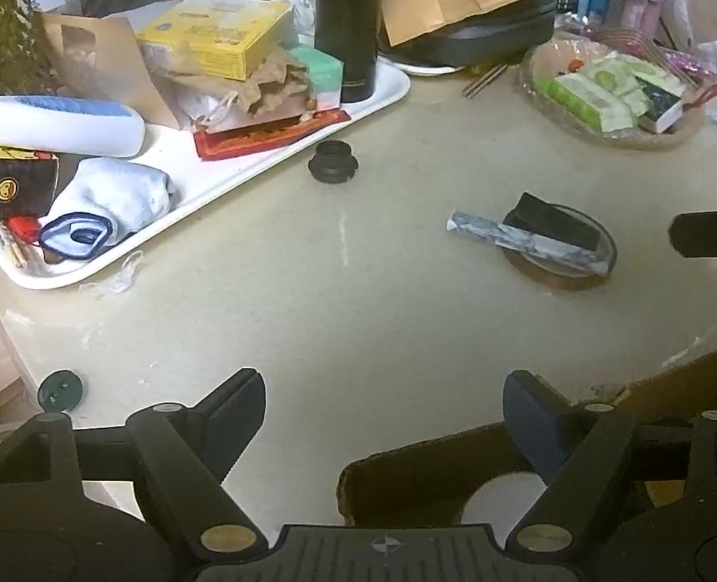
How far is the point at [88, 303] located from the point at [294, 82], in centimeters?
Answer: 23.8
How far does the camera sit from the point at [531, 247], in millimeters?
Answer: 351
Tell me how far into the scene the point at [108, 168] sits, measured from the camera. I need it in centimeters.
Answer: 34.8
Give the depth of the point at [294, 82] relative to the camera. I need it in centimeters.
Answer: 41.3
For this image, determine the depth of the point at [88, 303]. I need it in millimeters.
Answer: 329
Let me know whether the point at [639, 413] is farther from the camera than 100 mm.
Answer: Yes.
